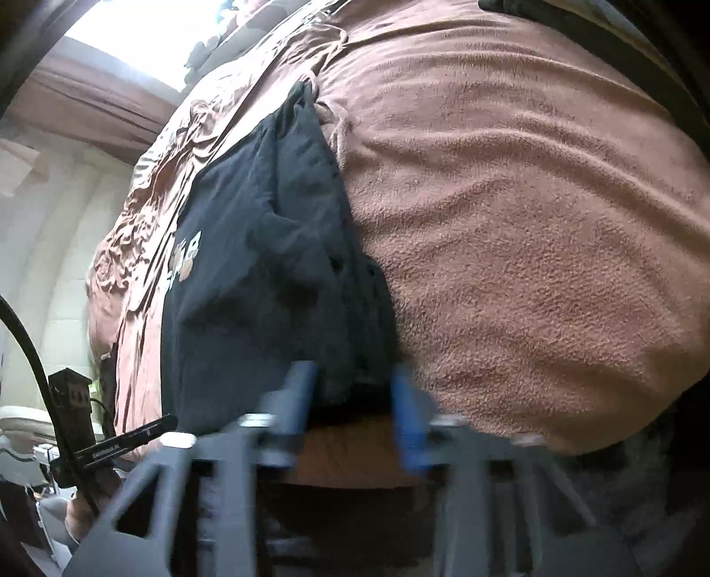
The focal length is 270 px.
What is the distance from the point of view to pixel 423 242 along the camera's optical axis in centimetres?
13.4

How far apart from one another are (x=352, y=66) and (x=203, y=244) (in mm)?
246

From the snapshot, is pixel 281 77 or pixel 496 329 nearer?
pixel 496 329

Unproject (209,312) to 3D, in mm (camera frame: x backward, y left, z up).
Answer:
(-186, 100, -8)

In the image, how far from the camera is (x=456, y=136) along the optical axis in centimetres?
13.3

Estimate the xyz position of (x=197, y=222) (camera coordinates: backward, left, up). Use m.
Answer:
(-0.281, 0.173, 0.090)

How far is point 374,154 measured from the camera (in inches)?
6.58

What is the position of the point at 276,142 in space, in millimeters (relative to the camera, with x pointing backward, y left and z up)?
(-225, 67, 145)

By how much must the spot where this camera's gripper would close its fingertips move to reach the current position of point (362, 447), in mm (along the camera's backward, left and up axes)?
(10, -5, -31)

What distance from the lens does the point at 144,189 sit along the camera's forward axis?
876 millimetres

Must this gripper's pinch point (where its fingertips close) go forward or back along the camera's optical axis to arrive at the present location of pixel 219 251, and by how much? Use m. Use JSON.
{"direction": "forward", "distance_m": 0.081}

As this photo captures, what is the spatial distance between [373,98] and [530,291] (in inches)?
7.67

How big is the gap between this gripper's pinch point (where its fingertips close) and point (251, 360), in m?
0.06

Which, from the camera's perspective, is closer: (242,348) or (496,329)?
(496,329)

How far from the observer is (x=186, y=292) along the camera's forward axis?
0.23 meters

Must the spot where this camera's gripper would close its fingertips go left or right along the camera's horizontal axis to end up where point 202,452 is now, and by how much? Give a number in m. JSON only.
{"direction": "left", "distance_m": 0.041}

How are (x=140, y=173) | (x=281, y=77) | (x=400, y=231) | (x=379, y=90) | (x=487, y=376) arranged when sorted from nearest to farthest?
(x=487, y=376), (x=400, y=231), (x=379, y=90), (x=281, y=77), (x=140, y=173)

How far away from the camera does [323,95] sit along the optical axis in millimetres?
244

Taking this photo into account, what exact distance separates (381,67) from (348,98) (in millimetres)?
48

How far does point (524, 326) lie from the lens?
0.324 feet

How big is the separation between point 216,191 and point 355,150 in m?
0.18

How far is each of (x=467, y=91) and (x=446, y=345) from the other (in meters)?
0.16

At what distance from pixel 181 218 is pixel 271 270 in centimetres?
28.0

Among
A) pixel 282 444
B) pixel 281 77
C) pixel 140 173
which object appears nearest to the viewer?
pixel 282 444

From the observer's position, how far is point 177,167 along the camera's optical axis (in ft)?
2.14

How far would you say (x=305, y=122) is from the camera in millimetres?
212
